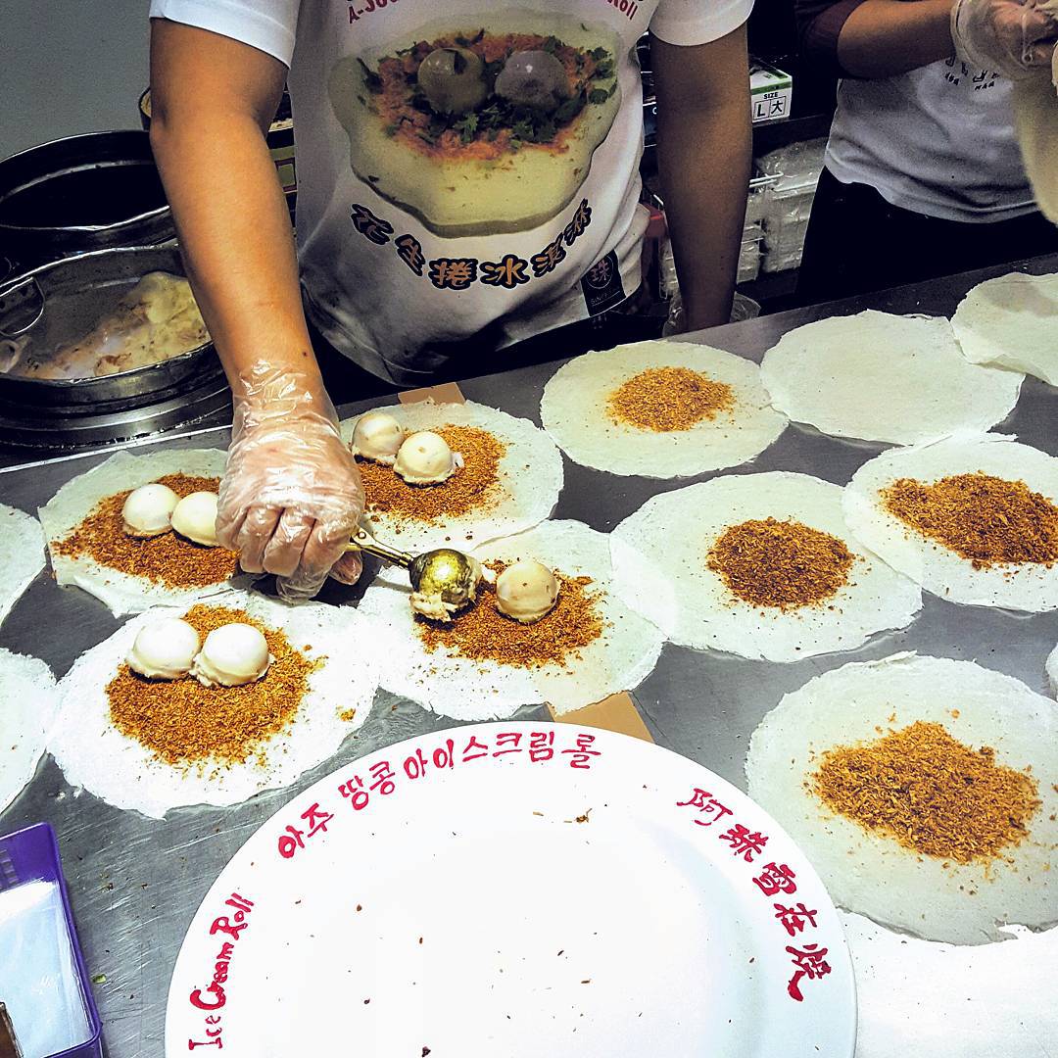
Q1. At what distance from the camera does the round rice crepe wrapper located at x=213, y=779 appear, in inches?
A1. 34.4 inches.

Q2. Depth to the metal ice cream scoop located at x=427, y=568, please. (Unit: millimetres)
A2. 975 millimetres.

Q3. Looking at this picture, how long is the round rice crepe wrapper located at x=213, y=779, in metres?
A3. 0.205 metres.

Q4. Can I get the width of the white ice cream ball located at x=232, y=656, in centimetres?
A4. 5.1 centimetres.

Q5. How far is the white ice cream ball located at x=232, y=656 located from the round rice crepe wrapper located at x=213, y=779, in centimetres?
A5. 8.2 centimetres.

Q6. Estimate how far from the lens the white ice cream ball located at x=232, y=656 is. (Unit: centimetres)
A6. 91.8 centimetres.

